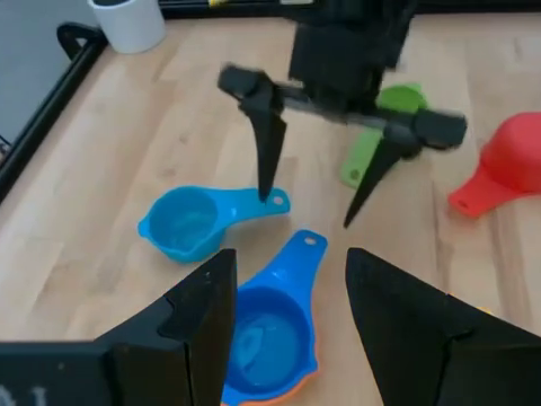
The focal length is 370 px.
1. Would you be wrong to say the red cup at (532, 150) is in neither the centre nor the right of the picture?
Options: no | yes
yes
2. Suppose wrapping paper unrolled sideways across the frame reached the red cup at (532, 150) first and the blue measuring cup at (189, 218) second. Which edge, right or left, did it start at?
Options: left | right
right
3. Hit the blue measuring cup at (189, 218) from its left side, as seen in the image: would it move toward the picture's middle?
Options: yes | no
yes
